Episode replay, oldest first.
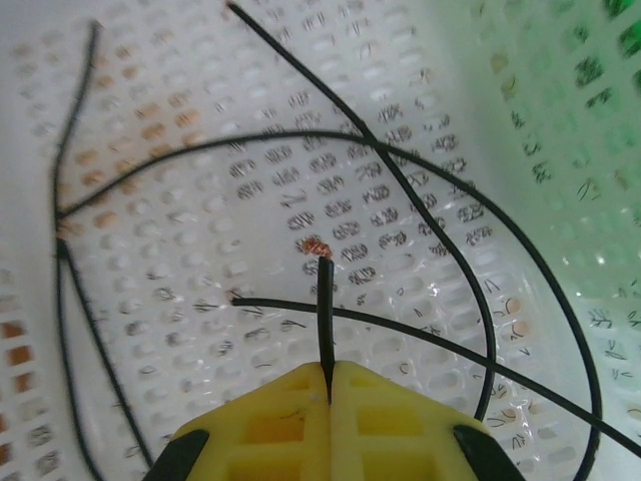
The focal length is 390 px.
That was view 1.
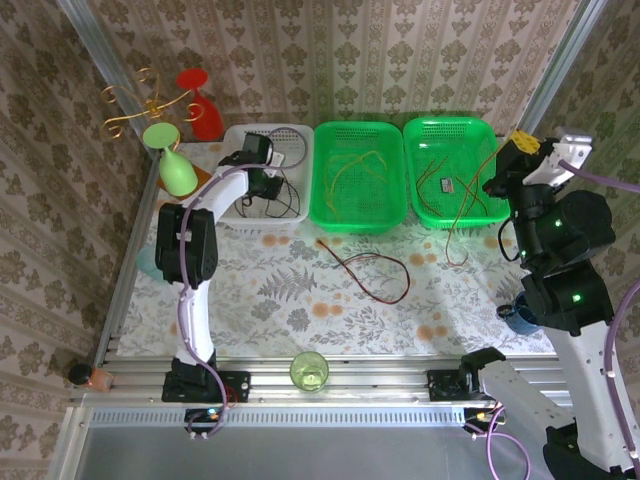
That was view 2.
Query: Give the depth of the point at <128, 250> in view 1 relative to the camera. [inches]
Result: 6.4
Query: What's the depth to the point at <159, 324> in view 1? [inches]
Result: 6.3
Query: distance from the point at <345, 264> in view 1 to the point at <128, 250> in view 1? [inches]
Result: 3.6
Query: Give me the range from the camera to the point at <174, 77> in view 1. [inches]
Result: 6.5
